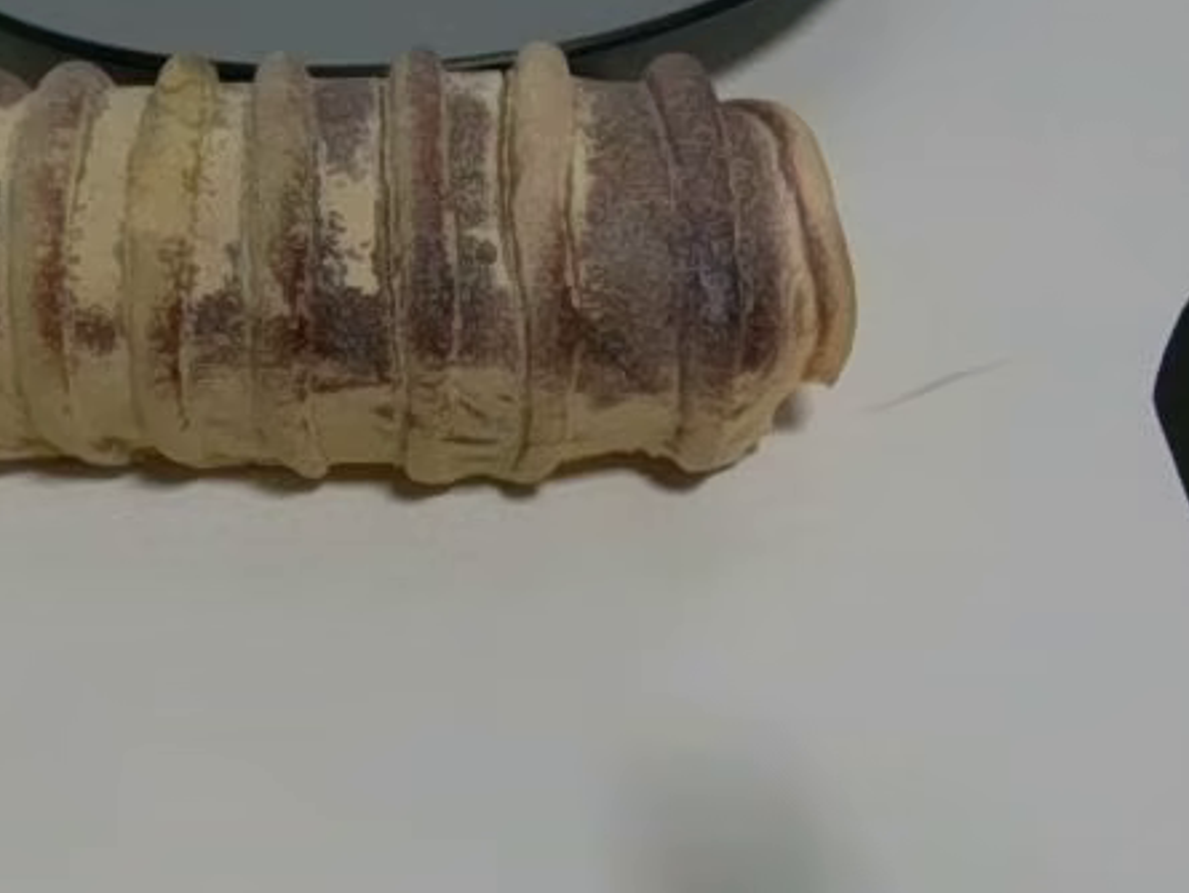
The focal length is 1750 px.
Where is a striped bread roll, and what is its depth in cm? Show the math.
Pixel: (450, 276)
Edges: (311, 77), (323, 473)
Apparent span = sqrt((323 - 311)^2 + (473 - 77)^2) = 396 px
Real span ≈ 5.8 cm
Distance = focal length * real span / apparent span = 1750 * 5.8 / 396 = 25.6 cm
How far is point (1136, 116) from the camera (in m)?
0.313
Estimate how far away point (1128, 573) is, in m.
0.235
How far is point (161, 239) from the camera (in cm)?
23.8
